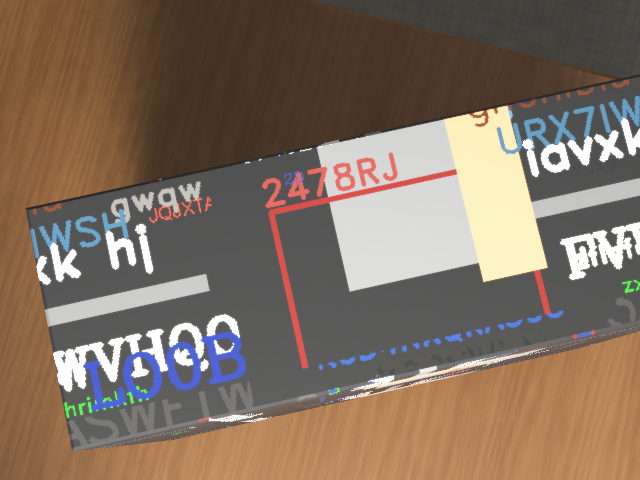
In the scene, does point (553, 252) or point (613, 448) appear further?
point (613, 448)

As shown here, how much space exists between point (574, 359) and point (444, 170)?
0.735 ft

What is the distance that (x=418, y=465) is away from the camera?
499 millimetres

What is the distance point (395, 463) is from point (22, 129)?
0.670 ft

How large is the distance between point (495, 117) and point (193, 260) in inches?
3.18

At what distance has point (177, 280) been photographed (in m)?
0.299

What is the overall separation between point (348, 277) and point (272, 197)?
0.087 feet

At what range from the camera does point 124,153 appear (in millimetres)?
517

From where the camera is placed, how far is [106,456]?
499mm

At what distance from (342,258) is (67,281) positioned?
0.066 metres

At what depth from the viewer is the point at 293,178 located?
30.2cm

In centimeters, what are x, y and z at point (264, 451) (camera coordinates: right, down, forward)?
(-2.2, 8.4, 49.9)

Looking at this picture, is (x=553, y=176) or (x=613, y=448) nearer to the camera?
(x=553, y=176)

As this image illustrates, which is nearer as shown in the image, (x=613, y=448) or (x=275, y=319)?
(x=275, y=319)

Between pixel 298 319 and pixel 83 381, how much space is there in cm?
5.3

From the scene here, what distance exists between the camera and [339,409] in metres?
0.502

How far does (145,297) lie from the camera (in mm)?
298

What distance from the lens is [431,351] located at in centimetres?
29.6

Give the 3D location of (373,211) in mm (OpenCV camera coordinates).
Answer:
(13, -7, 301)

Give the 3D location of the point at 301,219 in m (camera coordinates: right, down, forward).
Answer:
(-0.004, -0.005, 0.301)

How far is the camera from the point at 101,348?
0.972 feet
